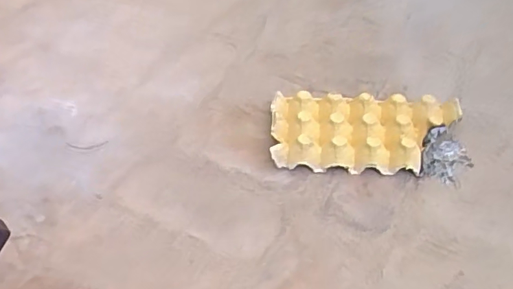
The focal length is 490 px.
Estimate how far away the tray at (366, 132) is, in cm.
74.7
